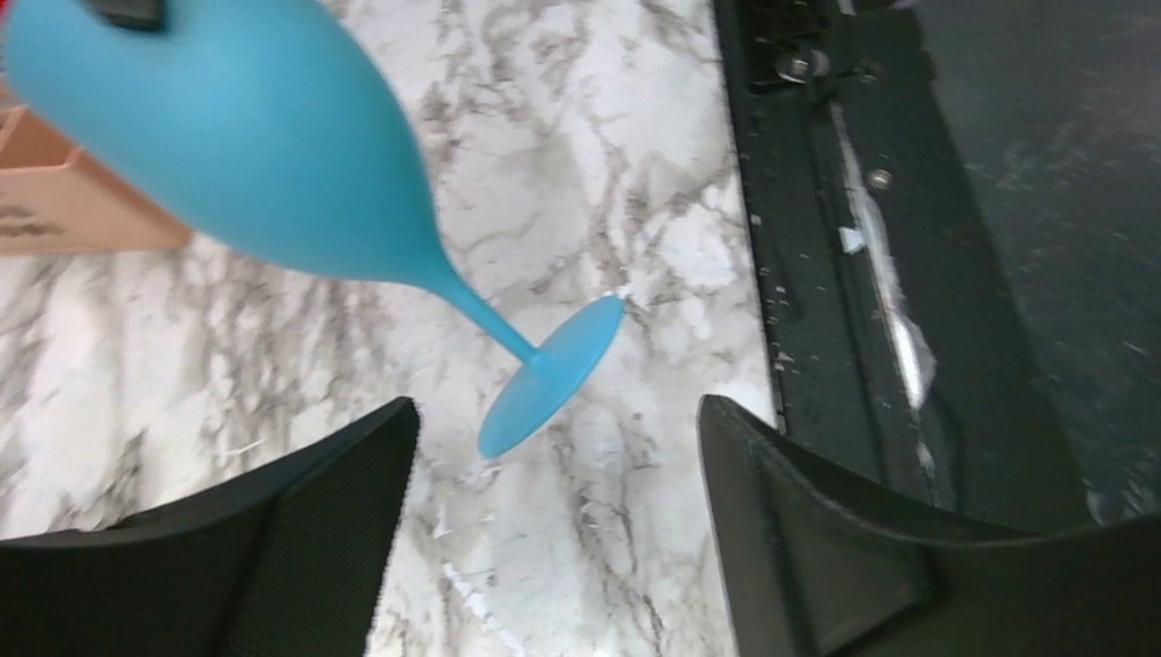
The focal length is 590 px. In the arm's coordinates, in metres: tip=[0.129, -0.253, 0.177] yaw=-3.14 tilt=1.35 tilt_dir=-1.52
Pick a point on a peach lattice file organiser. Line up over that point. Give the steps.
Peach lattice file organiser: at (74, 211)
Spot straight below the gripper: (631, 521)
Offset right in the picture ≈ -0.351 m
Offset up in the picture ≈ 0.198 m
Picture right, in the arm's axes = (cos(yaw), sin(yaw)) = (cos(-3.14), sin(-3.14)) = (-1.000, -0.002)
Picture up, in the arm's axes = (-sin(yaw), cos(yaw)) = (0.002, -1.000)
Move = offset right × picture right + offset up × picture up = -0.351 × (-1.000, -0.002) + 0.198 × (0.002, -1.000) = (0.351, -0.197) m
Target = tip + move = (0.129, -0.253) + (0.351, -0.197) = (0.480, -0.450) m
Length of the move = √(0.351² + (-0.197)²) = 0.403 m
Lined up already (within 0.02 m)? 0.403 ≥ 0.02, so no
